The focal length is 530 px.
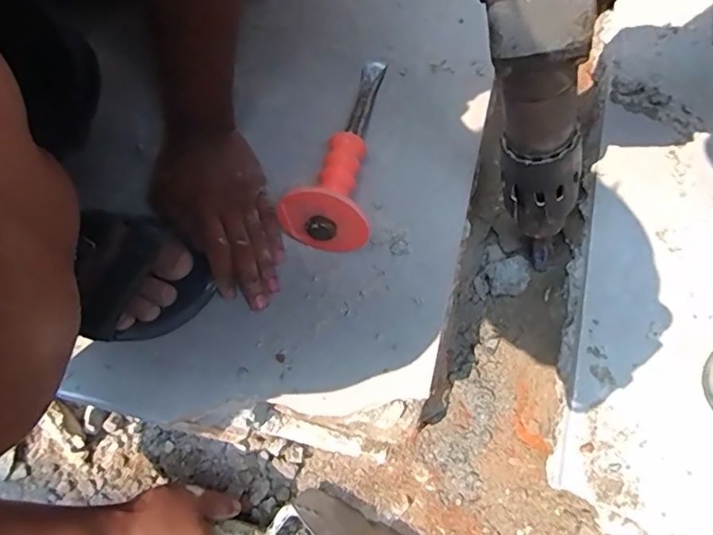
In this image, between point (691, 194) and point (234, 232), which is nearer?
point (234, 232)

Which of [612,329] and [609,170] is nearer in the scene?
[612,329]

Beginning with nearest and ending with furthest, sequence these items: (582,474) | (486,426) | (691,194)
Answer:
(582,474), (691,194), (486,426)

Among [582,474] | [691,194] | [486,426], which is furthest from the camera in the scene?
[486,426]

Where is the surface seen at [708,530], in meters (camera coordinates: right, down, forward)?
(0.264, 0.198, 0.400)

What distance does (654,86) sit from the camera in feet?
1.724

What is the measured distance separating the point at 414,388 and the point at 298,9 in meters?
0.414

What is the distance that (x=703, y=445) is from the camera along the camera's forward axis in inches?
16.40

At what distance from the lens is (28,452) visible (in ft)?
1.829

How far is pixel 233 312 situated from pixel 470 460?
29.4 cm

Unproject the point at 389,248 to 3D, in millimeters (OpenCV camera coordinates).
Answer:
(29, -17, 472)

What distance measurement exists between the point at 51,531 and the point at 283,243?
0.271 m

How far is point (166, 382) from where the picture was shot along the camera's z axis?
0.434m

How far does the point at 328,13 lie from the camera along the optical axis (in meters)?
0.566

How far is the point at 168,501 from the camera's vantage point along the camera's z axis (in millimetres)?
427

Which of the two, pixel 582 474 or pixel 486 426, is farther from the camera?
pixel 486 426

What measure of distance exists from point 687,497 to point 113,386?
1.504ft

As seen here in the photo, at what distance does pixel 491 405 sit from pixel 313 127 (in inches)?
12.93

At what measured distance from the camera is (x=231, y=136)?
47.2 cm

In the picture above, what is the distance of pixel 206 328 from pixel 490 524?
356 millimetres

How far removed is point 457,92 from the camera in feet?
1.752

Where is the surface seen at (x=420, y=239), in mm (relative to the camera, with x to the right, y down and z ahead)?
(57, -25, 475)

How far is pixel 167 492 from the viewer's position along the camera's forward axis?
17.07 inches
